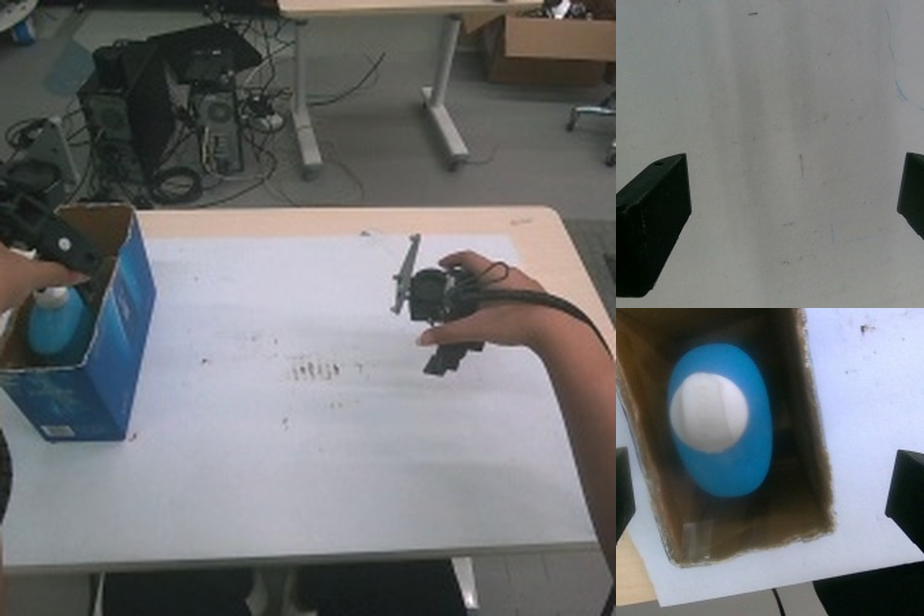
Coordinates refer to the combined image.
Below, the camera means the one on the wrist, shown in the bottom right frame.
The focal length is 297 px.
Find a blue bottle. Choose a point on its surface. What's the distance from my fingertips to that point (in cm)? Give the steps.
Where the fingertips would meet: at (755, 472), depth ≈ 11.4 cm
Blue bottle: at (720, 419), depth ≈ 11.8 cm
Ahead = object depth − fingertip depth = 11.8 − 11.4 = 0.4 cm
Right of the fingertips ≈ -1.4 cm
Down from the fingertips ≈ -2.1 cm
Distance = √(ahead² + right² + down²) = √(0.4² + (-1.4)² + (-2.1)²) = 2.6 cm
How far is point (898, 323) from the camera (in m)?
0.281
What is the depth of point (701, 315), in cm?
22.6
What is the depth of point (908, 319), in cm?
28.0
